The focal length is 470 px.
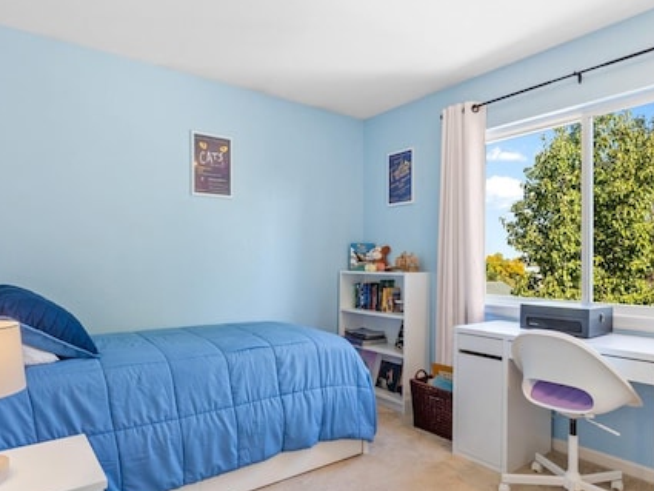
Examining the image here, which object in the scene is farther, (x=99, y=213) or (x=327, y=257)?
(x=327, y=257)

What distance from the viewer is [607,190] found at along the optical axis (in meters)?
2.72

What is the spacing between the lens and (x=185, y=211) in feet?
11.1

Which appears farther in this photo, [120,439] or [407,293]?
[407,293]

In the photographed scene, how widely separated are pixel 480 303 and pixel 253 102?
227 cm

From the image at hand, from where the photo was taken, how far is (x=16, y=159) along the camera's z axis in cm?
281

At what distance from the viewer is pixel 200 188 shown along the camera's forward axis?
345 cm

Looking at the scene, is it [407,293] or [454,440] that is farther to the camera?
[407,293]

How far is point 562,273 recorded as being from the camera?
2.91 m

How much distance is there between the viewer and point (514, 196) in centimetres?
323

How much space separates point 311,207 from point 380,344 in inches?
50.9

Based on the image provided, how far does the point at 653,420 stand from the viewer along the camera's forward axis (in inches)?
91.5

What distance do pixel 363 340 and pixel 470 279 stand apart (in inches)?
45.1

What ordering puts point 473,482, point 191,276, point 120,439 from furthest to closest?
1. point 191,276
2. point 473,482
3. point 120,439

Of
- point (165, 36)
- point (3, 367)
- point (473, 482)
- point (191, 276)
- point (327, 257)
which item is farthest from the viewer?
point (327, 257)

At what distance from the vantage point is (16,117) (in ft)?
9.23

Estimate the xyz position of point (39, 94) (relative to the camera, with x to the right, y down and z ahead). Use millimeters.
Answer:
(-1670, -871, 2878)

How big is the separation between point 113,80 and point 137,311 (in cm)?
149

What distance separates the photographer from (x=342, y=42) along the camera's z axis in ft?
9.43

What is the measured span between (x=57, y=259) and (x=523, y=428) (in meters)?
2.90

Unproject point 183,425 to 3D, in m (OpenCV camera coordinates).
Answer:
(-0.64, 0.81, 2.09)

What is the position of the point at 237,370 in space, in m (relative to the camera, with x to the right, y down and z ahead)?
(-0.43, 0.62, 2.30)

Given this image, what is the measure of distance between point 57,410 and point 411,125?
313 cm
